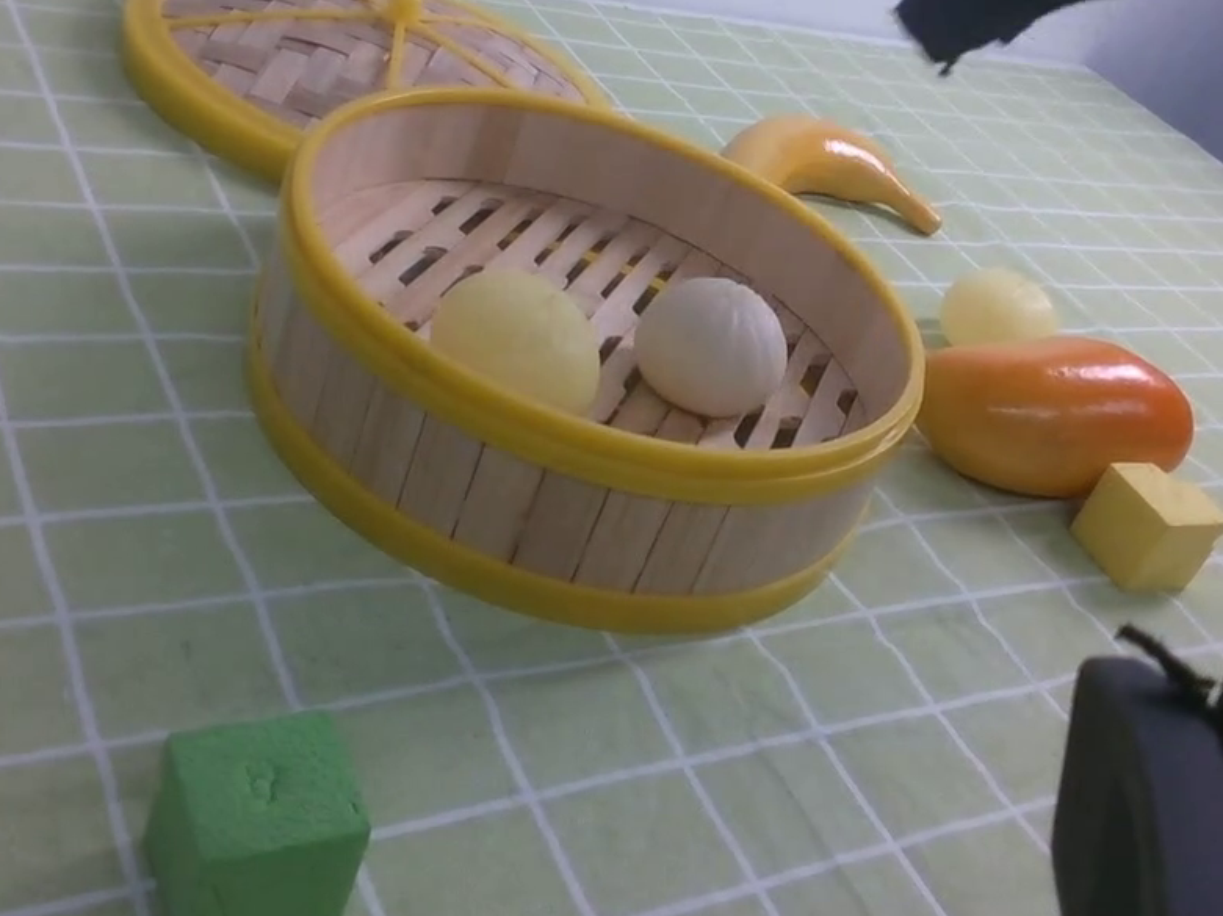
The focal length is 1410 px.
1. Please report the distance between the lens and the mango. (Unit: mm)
521mm
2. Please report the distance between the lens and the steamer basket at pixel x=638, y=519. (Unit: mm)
388mm
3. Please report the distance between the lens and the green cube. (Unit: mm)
286mm
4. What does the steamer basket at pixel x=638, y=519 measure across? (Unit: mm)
189mm
